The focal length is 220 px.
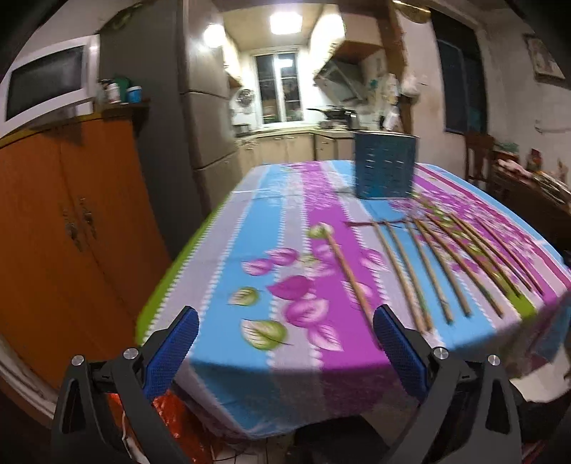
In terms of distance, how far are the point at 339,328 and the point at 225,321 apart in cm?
11.3

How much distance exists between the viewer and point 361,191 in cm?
43.9

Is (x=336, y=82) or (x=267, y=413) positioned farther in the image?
(x=336, y=82)

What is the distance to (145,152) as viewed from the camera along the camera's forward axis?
2.618 feet

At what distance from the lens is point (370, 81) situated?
1.692 metres

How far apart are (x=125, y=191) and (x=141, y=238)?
205 mm

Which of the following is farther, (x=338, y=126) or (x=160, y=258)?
(x=338, y=126)

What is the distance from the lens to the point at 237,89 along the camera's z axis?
2834mm

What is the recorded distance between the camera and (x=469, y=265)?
224 mm

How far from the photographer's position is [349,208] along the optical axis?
0.406m

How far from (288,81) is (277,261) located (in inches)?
149.55

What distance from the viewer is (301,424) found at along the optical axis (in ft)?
0.785

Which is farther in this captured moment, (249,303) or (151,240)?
(151,240)

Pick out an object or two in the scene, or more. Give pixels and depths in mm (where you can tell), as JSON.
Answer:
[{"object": "table", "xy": [228, 375], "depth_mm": 168}, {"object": "microwave", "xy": [47, 82]}, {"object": "blue slotted holder", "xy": [384, 165], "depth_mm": 396}, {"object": "striped floral cloth", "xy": [249, 250], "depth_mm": 316}, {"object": "chopsticks", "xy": [429, 270], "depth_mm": 228}, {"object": "orange cabinet", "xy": [71, 231]}]

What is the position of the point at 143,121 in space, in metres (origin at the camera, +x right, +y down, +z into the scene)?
(-0.633, -0.550, 0.724)

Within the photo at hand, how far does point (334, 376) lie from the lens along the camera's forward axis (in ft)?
0.506

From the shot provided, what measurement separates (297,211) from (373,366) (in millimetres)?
311

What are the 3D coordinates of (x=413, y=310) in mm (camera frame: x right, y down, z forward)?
(129, 68, 187)
